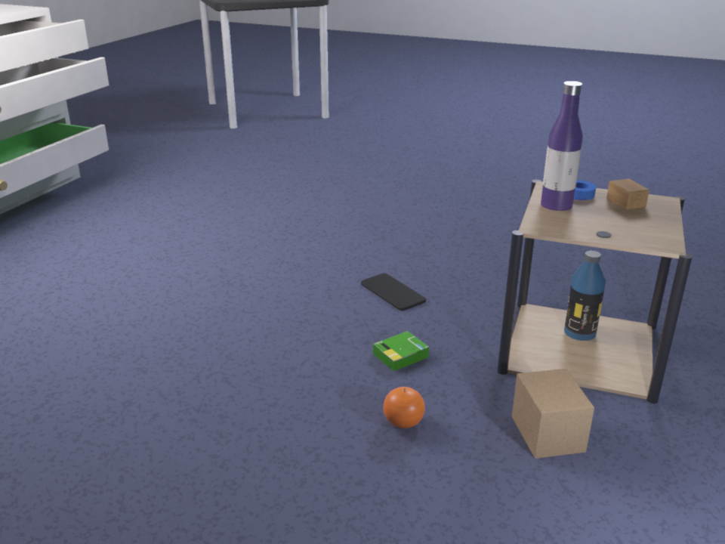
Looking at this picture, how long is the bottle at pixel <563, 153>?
0.24 meters.
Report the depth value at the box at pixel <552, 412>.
1.17 meters.
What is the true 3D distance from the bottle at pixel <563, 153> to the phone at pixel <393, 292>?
0.54 meters.
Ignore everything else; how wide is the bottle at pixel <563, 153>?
0.06 meters.
